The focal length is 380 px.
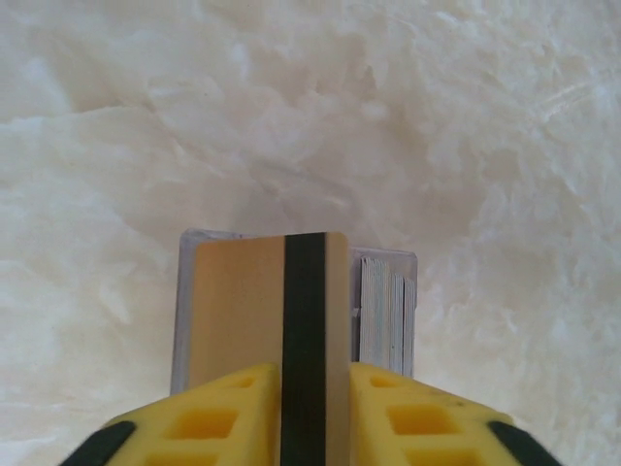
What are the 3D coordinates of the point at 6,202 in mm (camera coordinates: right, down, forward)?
(-119, -14, 147)

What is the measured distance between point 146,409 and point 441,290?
0.192 m

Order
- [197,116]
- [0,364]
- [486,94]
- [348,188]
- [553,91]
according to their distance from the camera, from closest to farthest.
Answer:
1. [0,364]
2. [197,116]
3. [348,188]
4. [486,94]
5. [553,91]

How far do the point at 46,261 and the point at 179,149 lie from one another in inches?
2.84

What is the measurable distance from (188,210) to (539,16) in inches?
11.99

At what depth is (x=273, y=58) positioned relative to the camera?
0.650ft

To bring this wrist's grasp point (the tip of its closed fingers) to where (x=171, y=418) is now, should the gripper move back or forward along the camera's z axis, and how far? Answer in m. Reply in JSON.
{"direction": "back", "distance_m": 0.028}

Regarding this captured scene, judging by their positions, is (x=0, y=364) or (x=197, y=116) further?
(x=197, y=116)

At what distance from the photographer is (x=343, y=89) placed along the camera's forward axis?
0.700ft

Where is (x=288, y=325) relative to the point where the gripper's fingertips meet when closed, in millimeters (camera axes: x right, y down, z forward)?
(-6, -13, 1)

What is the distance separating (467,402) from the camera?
70mm

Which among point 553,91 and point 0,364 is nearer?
point 0,364

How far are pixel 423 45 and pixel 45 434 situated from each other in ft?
0.919

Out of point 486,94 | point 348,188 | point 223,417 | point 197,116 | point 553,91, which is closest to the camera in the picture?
point 223,417

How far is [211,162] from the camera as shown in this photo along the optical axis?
0.592ft

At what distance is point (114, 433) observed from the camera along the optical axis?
2.40 inches

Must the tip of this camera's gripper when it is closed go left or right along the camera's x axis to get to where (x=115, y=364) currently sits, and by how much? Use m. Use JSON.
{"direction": "left", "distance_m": 0.081}

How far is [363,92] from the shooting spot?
21.9 centimetres

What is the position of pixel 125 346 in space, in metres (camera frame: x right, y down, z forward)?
(-0.078, 0.046, 0.159)

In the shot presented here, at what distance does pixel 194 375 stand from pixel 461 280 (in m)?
0.178

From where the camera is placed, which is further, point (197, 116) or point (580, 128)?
point (580, 128)

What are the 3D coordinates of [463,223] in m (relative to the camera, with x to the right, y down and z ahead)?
(0.096, -0.008, 0.240)

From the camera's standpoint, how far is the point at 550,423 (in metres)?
0.255

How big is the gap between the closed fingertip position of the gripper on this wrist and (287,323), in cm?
1.5

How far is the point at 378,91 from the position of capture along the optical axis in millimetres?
223

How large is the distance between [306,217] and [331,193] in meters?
0.020

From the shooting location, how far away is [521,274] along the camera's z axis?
0.257 metres
